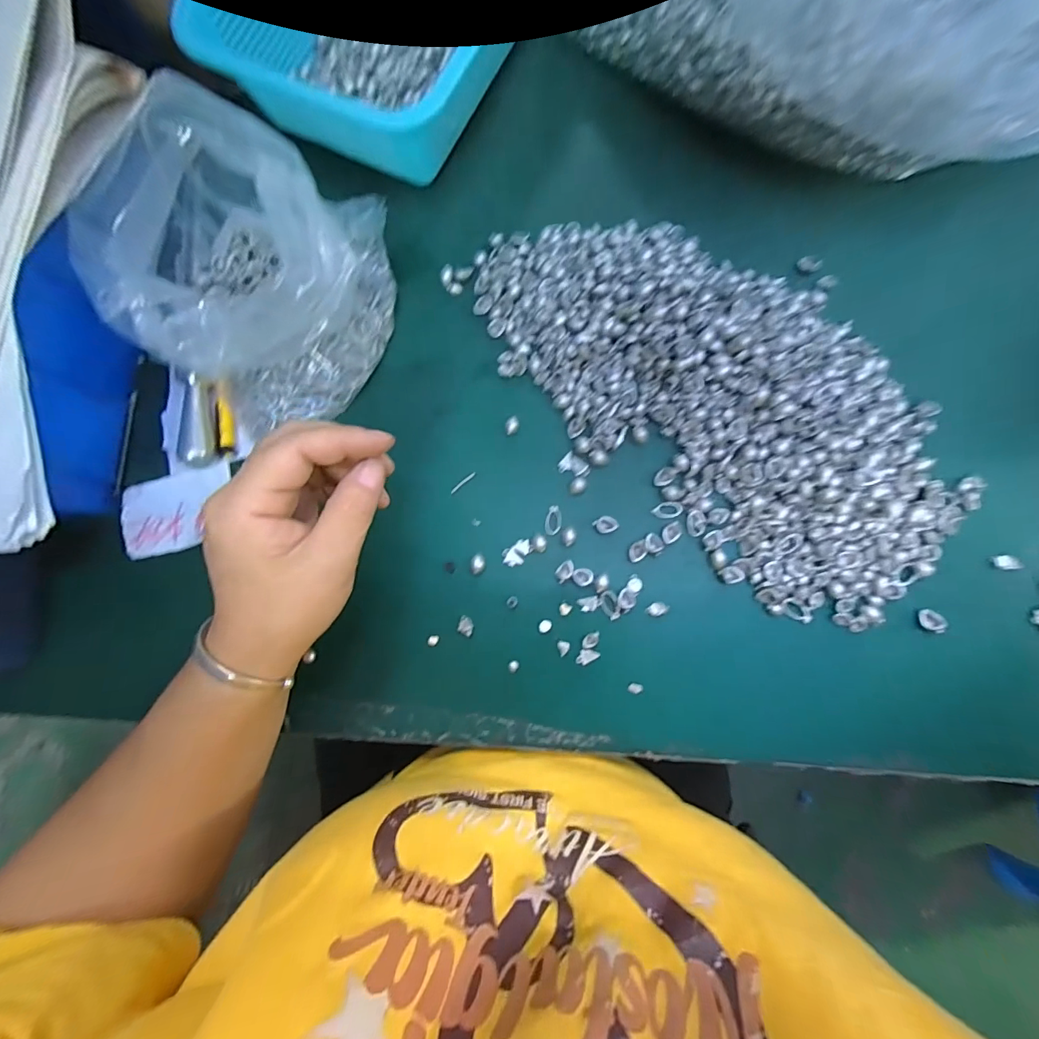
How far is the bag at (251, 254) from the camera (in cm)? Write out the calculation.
Edge pixels: (92, 174), (379, 364)
Physical size: about 21.1 cm
Apparent size = sqrt((379 - 92)^2 + (364 - 174)^2) = 344 px
Focal length: about 450 px
Depth = focal length * physical size / apparent size = 450 * 21.1 / 344 = 27.6 cm
